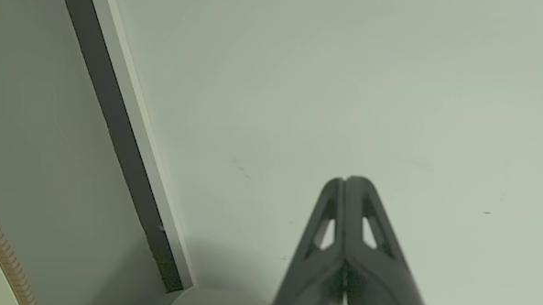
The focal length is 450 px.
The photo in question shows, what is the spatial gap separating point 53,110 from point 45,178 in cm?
9.4

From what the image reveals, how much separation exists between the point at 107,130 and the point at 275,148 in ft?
1.025

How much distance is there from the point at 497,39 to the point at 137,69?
18.53 inches

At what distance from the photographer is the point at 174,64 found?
0.629 meters

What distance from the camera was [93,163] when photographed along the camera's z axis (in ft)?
2.440

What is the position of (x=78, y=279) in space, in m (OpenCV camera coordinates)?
(-0.287, 0.192, 0.699)

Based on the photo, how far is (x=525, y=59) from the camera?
440mm

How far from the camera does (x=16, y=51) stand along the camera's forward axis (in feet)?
1.947

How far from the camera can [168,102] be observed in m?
0.658

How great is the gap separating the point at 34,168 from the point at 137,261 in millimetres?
282

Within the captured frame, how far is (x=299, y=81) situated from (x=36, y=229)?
0.399m

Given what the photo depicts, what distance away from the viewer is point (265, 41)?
548 millimetres

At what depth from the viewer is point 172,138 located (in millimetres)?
677

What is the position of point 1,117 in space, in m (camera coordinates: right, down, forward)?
(-0.319, -0.040, 0.575)

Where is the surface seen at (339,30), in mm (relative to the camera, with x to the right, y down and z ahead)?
(77, -137, 503)

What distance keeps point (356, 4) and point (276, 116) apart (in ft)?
0.581

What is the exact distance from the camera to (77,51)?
27.22 inches

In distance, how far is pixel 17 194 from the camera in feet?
1.967

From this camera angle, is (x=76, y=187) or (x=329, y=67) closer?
(x=329, y=67)
